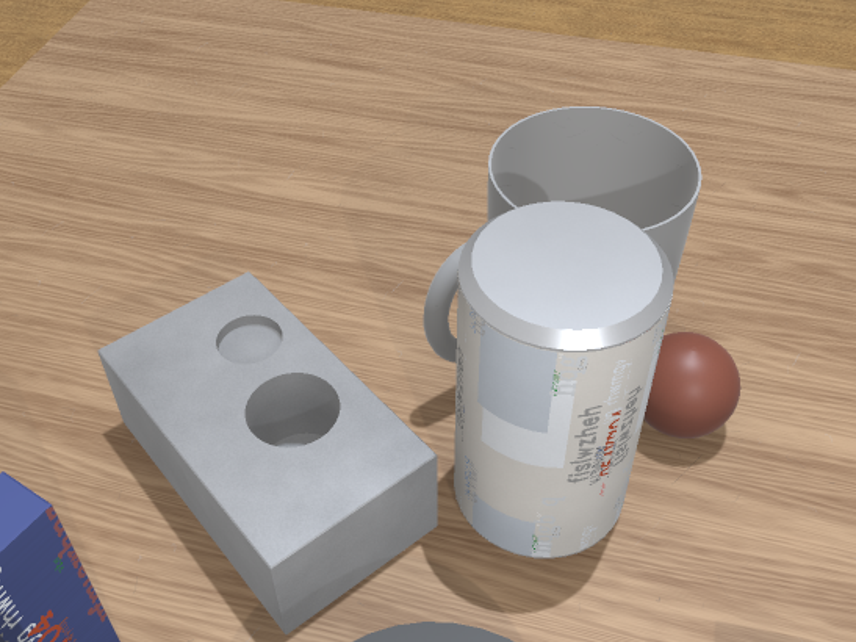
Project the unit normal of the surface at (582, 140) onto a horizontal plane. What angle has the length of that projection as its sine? 89 degrees
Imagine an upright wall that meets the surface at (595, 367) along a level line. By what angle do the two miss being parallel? 0 degrees
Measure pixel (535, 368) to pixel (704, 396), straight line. 11.5 cm
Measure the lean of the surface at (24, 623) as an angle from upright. 0 degrees
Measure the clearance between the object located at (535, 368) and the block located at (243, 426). 1.0 cm
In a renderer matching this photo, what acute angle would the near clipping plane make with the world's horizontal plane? 44 degrees
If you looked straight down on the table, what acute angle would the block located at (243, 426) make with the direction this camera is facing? 39 degrees
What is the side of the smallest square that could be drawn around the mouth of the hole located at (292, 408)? 3.5 cm
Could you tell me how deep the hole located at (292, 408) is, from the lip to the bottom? 3.8 cm
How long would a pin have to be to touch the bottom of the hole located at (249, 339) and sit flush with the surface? 0.5 cm
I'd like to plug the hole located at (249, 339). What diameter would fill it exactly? 2.6 cm
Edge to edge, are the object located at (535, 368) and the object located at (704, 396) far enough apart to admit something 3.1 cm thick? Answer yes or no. no
